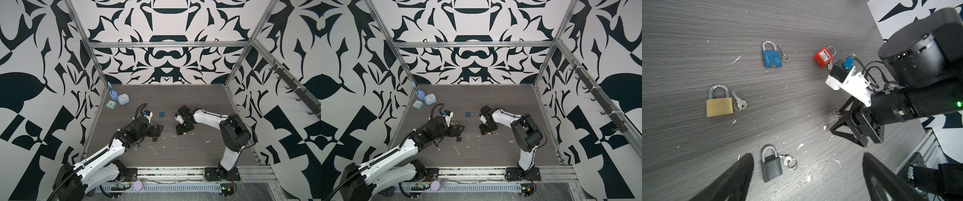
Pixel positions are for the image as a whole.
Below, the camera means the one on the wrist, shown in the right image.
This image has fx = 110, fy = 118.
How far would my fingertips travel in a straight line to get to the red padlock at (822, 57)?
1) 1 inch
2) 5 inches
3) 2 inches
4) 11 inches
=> 4) 11 inches
